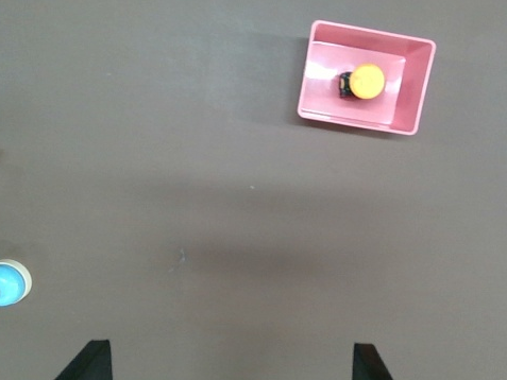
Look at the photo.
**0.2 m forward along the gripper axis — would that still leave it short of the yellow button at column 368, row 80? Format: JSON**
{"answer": true}

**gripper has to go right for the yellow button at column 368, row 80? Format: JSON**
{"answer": true}

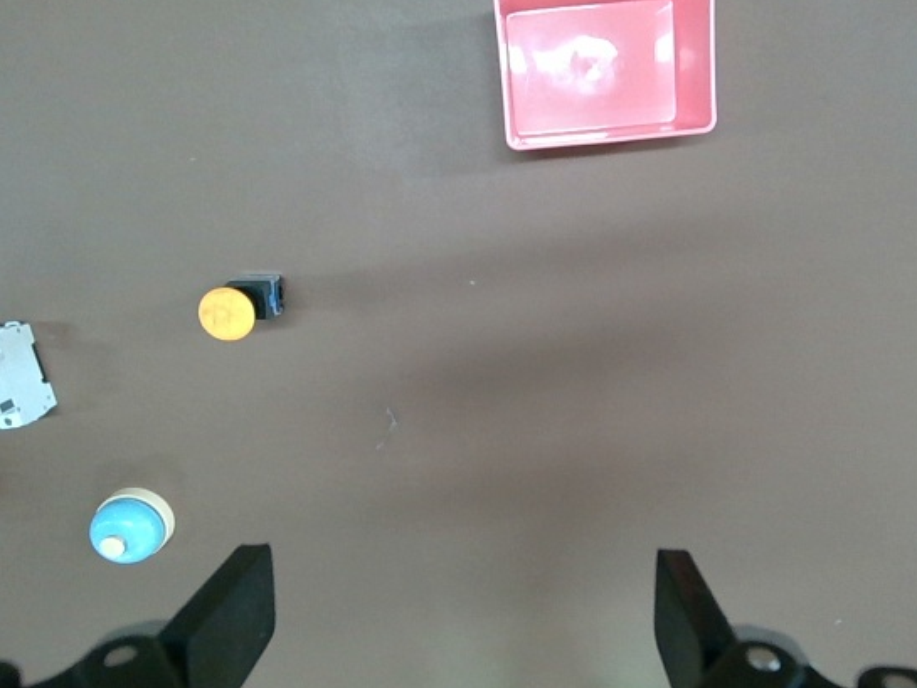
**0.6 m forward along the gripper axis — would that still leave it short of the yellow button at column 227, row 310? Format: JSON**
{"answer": false}

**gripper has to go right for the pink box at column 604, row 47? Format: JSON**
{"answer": true}

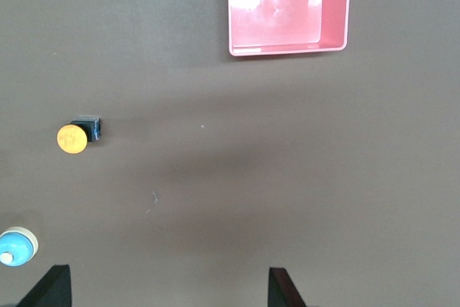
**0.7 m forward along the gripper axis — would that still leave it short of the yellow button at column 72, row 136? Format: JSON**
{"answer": false}

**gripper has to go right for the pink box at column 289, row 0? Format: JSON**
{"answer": true}

